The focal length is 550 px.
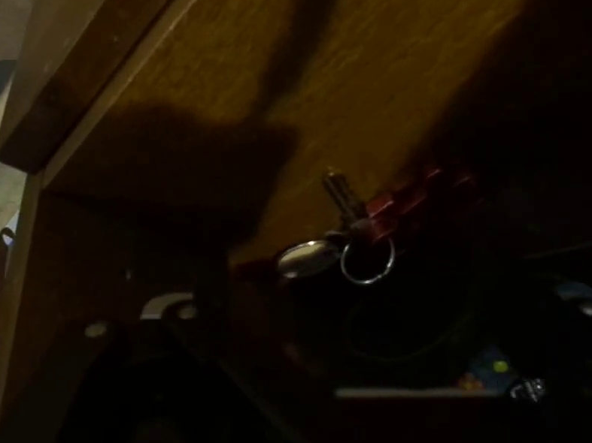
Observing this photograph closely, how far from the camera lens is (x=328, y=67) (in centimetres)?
17.2

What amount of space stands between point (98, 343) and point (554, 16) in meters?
0.160

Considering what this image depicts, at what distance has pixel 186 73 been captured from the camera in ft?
0.536

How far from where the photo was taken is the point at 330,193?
0.710 feet

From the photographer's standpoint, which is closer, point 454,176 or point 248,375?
point 248,375

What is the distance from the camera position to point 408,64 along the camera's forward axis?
0.581ft

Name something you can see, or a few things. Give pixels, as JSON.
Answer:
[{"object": "metal ring", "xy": [366, 281]}]

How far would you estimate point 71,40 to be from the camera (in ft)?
0.536

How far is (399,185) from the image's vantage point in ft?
0.740

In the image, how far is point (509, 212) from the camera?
0.254 meters

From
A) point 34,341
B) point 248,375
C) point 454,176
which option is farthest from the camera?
point 454,176

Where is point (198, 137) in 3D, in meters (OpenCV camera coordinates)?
(-0.033, -0.029, 0.185)

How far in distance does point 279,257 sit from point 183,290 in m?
0.053

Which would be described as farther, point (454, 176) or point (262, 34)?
point (454, 176)

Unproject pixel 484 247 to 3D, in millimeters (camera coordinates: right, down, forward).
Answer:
(89, 12, 274)

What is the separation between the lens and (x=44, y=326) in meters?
0.156

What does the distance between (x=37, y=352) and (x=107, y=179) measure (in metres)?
0.067
